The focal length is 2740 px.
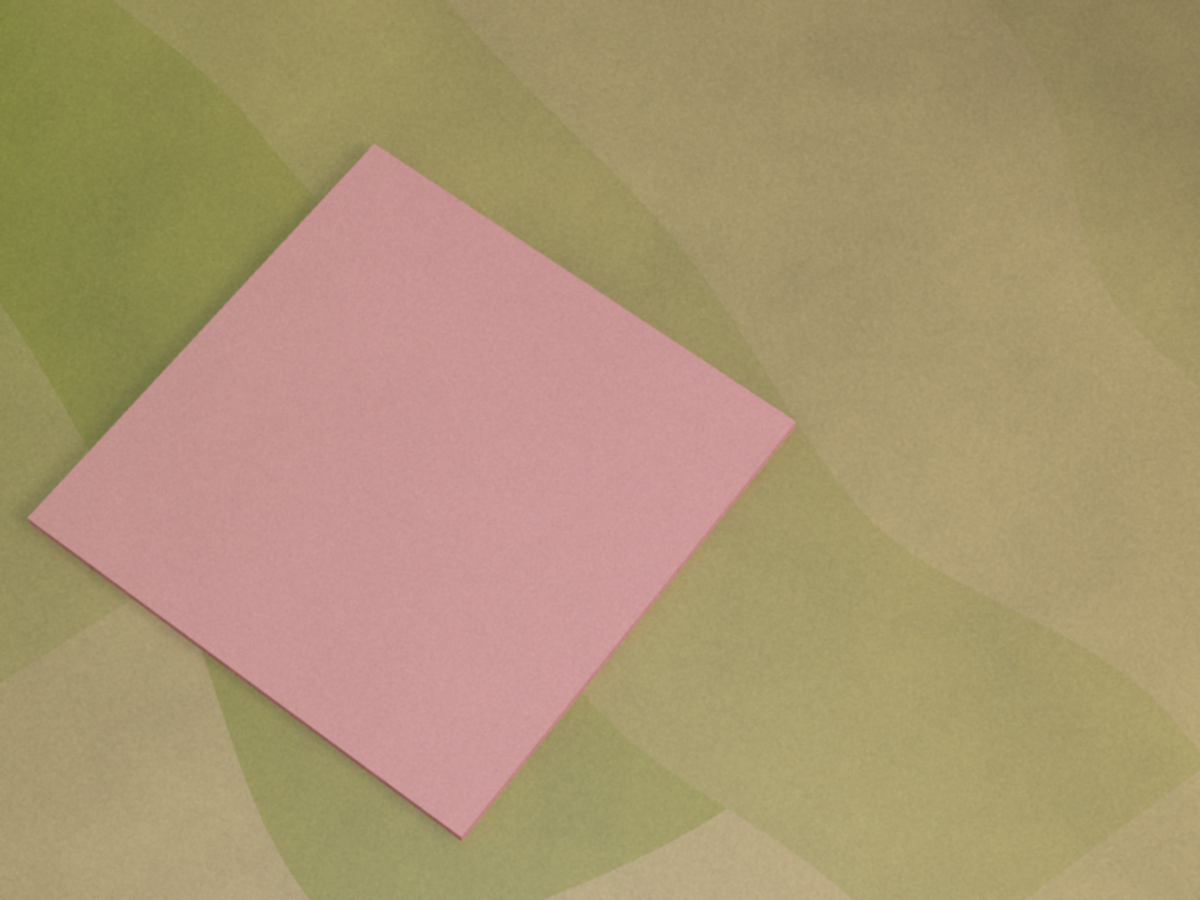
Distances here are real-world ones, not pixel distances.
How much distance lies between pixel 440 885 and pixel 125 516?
0.239ft

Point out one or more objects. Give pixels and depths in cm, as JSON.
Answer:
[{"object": "tile", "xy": [414, 485], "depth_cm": 40.5}]

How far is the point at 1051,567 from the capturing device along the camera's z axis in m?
0.402

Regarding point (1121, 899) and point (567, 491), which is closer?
point (1121, 899)

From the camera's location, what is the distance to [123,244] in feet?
1.394

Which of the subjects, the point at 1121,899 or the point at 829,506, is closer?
the point at 1121,899

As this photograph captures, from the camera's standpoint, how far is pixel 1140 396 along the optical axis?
0.415 m

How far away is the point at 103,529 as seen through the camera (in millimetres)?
401

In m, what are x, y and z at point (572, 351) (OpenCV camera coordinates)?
(-0.004, -0.015, 0.415)

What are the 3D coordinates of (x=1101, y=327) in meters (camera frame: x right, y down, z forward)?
(0.077, -0.019, 0.420)

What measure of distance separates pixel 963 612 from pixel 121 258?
140 mm

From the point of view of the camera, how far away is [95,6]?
444mm

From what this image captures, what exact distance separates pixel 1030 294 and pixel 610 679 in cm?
9.1

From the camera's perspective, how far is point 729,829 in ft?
1.261

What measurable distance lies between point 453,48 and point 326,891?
0.141 meters

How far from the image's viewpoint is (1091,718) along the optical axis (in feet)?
1.286

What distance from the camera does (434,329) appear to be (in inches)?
16.39
